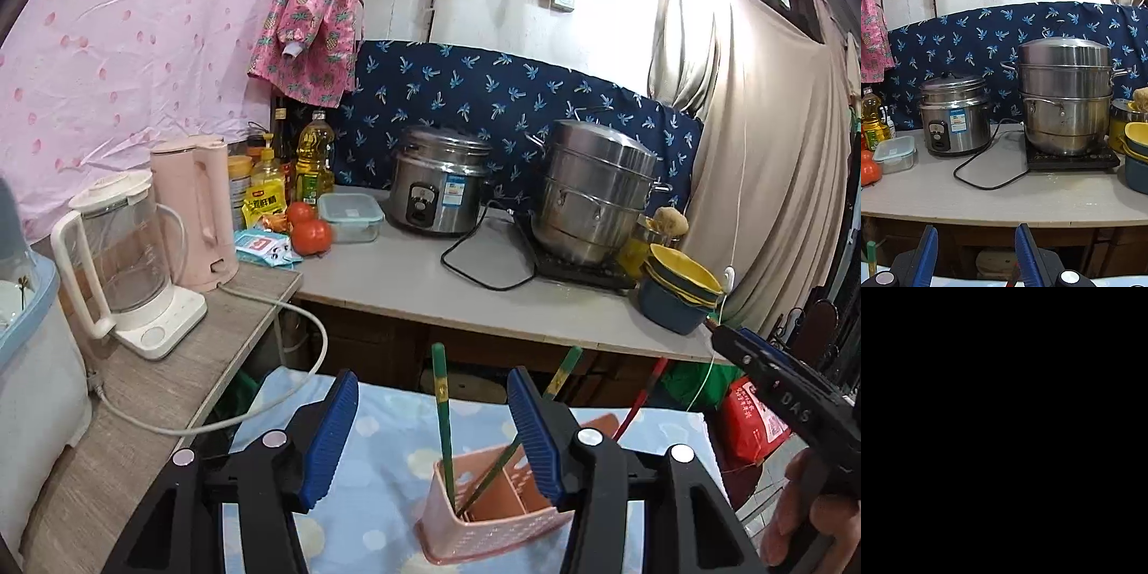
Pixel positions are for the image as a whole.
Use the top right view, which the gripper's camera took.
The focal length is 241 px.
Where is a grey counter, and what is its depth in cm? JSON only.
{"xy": [1051, 200], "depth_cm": 56.6}
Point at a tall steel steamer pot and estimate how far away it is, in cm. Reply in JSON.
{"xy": [1065, 99], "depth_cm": 56.5}
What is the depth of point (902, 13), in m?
0.948
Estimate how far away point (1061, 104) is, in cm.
57.6
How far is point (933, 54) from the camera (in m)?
0.938
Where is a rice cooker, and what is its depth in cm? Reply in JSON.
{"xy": [953, 114], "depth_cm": 75.2}
